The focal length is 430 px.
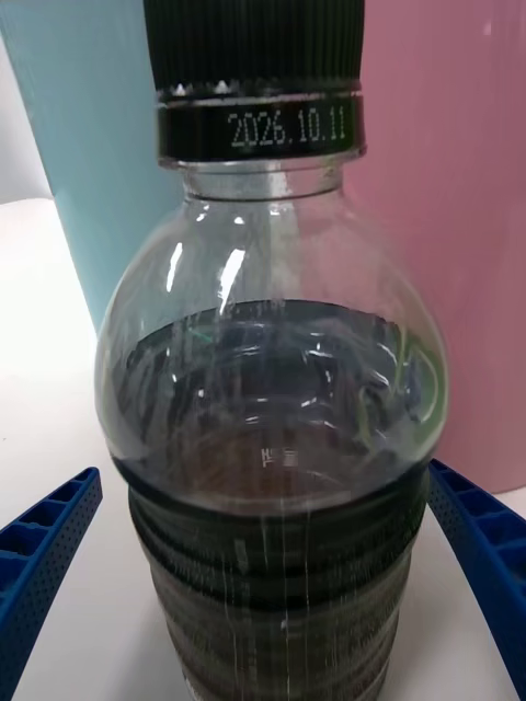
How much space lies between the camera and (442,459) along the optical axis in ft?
0.63

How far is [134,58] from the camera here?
211 millimetres

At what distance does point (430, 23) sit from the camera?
11.5 centimetres

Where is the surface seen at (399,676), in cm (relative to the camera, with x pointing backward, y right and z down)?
(-14.3, 4.7, 10.9)

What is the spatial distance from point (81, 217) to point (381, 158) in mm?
197

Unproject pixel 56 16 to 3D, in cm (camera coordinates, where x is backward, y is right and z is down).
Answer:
(-20.3, -9.6, -16.1)

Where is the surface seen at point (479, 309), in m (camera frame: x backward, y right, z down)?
(-0.151, 0.078, -0.016)

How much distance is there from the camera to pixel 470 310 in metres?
0.15

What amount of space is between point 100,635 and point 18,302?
1.162 feet

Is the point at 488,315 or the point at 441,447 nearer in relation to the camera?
the point at 488,315

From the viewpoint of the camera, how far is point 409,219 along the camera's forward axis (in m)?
0.14

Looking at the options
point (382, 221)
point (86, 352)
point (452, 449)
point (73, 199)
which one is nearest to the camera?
point (382, 221)

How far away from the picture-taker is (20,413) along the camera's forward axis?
0.27 m

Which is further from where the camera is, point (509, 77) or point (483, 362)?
point (483, 362)

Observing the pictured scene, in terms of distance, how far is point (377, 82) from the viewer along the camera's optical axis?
0.13m

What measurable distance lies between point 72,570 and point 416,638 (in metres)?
0.14

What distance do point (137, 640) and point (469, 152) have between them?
0.654 ft

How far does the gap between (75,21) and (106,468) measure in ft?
0.73

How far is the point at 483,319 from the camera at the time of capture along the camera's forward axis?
153 mm

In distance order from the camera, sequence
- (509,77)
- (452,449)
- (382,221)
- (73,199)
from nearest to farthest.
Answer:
(509,77)
(382,221)
(452,449)
(73,199)

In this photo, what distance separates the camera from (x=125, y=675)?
0.15 m

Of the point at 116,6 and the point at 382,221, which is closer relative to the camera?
the point at 382,221

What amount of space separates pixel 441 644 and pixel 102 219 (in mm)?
266
